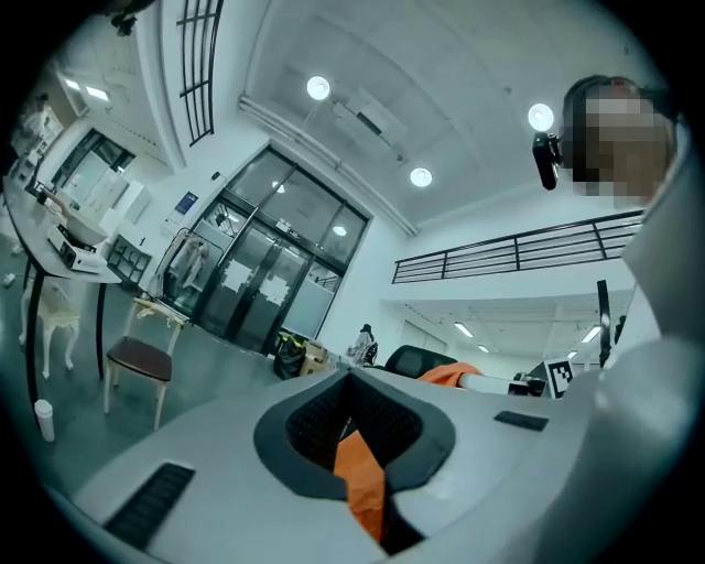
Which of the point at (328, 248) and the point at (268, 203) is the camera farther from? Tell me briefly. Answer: The point at (328, 248) sits farther back.
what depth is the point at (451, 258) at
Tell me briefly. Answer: It's 3.28 m away.
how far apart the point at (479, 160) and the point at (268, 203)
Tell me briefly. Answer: About 5.08 m.
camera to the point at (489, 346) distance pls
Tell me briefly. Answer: About 4.54 m.
